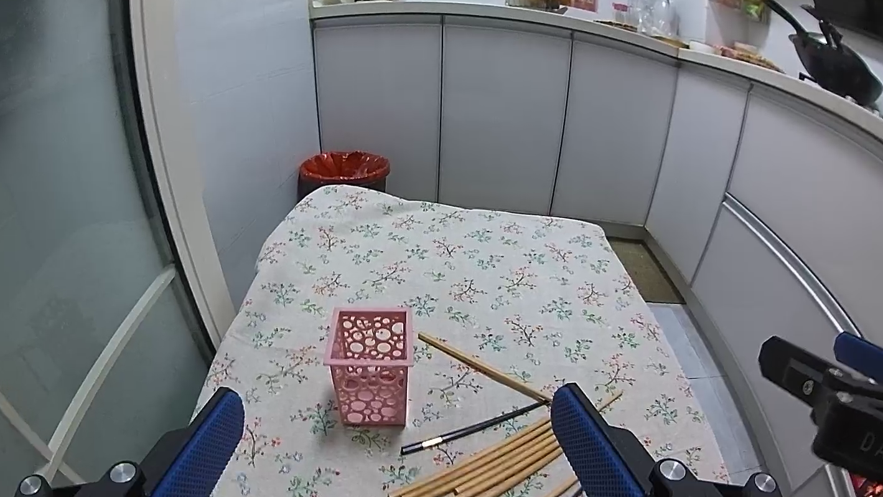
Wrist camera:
camera range to the dark chopstick near (483, 425) ... 0.371 meters
the pink basket grip opening ... 0.069 meters
the pink basket longest dimension ... 0.118 meters
